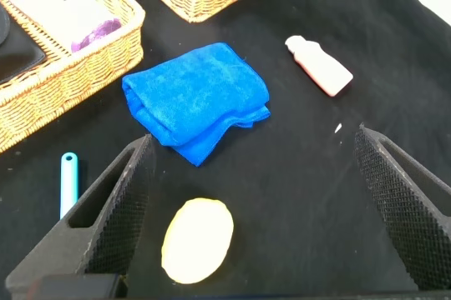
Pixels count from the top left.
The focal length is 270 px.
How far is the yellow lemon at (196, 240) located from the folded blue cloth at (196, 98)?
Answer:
Close to 0.155 meters.
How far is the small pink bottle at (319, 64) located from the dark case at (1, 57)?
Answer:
Close to 0.396 meters.
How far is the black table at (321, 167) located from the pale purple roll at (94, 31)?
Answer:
Close to 0.318 meters.
